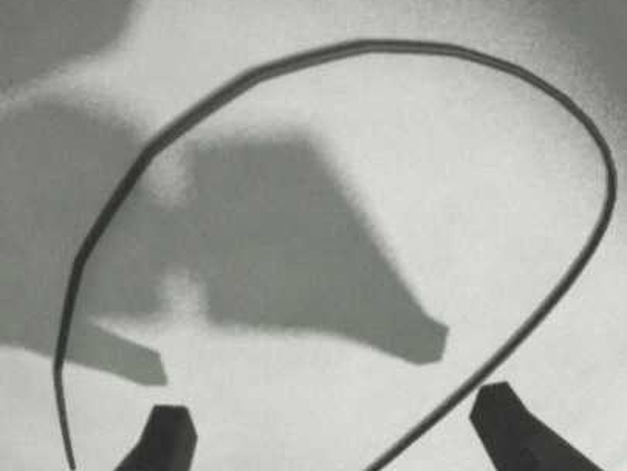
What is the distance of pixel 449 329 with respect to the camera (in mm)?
92

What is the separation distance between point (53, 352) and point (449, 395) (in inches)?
5.22

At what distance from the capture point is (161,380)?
0.281 feet

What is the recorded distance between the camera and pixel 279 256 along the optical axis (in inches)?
3.13

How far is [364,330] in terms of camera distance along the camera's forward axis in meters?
0.088

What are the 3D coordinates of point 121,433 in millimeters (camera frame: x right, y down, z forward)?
(-68, 67, 90)

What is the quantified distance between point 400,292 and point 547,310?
0.184 feet

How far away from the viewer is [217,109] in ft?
0.218

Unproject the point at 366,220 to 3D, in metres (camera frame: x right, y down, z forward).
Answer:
(0.012, -0.004, 0.080)

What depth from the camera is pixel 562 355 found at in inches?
4.10

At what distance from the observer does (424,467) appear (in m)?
0.112

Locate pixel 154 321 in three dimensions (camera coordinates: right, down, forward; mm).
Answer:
(-42, 22, 80)

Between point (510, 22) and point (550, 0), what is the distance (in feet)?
0.072

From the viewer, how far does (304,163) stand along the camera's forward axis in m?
0.074

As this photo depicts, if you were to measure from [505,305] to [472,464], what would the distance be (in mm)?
87

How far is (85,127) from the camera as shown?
0.065m
